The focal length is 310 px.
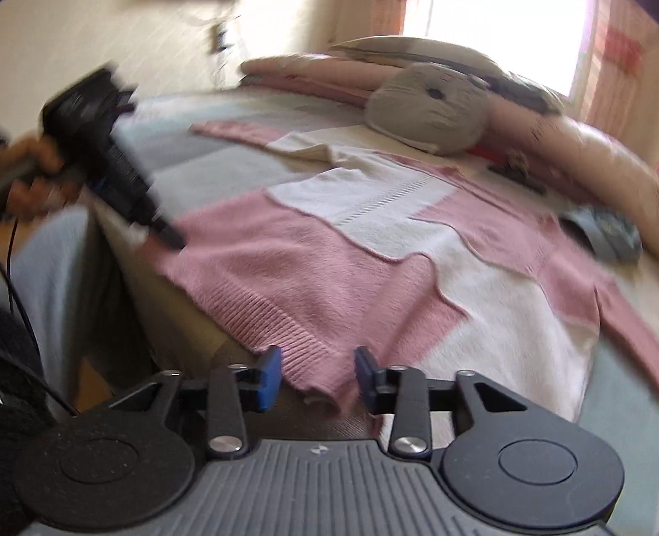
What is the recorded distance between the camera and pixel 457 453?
50 millimetres

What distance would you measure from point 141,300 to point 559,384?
16.91 inches

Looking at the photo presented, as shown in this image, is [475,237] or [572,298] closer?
[572,298]

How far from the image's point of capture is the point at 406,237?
0.332 metres

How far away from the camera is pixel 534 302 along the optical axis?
0.265m

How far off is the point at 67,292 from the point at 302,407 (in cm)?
32.4

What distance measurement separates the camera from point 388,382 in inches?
3.83

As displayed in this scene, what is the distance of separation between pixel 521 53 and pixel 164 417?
113.78 inches

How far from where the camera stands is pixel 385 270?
286 mm

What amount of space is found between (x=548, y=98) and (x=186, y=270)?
3.281 feet

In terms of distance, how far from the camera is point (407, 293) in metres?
0.246

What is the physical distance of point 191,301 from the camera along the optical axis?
239 mm

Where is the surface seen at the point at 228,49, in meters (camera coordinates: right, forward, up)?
(-0.643, 1.625, 1.450)

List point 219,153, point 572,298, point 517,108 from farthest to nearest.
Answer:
1. point 517,108
2. point 219,153
3. point 572,298

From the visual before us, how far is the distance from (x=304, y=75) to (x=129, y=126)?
2.391 ft

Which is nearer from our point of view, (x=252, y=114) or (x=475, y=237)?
(x=475, y=237)

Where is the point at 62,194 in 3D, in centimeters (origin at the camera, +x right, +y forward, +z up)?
(-23.5, 19.7, 6.9)

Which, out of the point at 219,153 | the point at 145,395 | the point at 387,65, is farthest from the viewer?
the point at 387,65

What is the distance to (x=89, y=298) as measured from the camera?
1.069ft

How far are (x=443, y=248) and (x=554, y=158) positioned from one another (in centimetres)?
67.1

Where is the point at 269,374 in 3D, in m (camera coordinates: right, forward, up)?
(-0.020, 0.102, -0.036)

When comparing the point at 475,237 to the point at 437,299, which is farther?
the point at 475,237

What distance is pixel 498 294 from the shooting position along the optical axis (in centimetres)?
27.9
